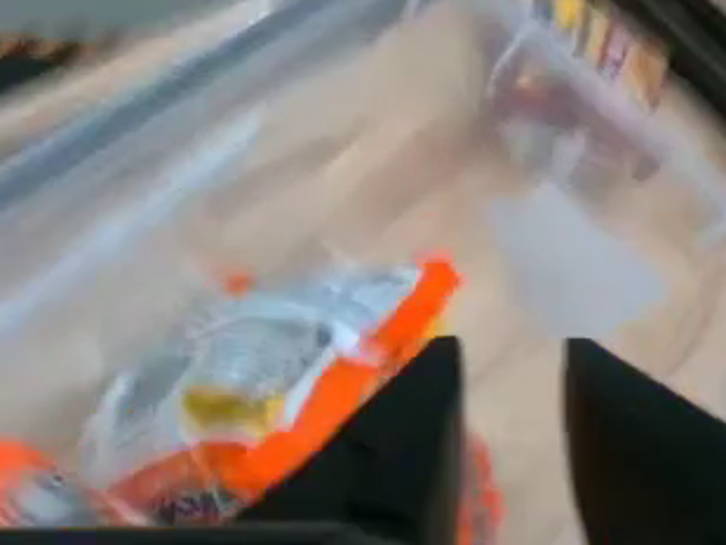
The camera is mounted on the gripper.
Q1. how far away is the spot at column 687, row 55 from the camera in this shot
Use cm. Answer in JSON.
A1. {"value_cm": 47.6}

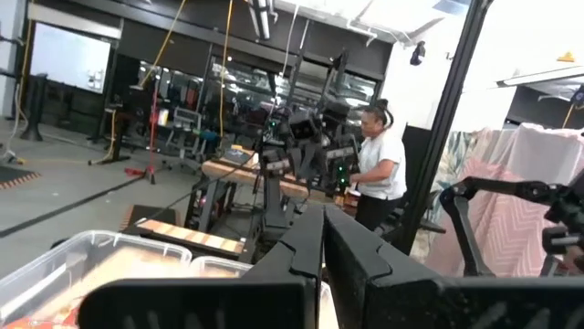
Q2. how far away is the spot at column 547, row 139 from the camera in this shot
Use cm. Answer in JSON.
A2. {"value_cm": 268.9}

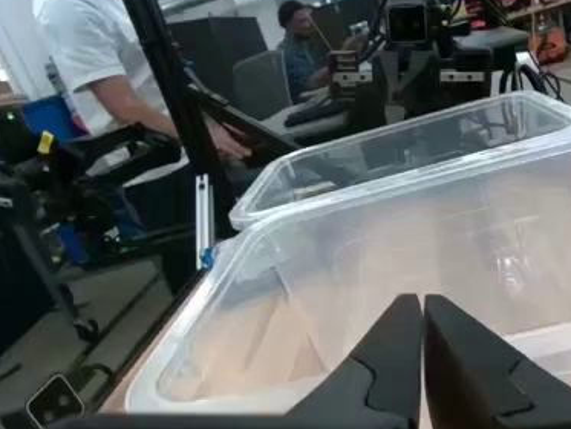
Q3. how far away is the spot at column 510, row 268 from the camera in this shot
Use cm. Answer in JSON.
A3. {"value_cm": 32.6}

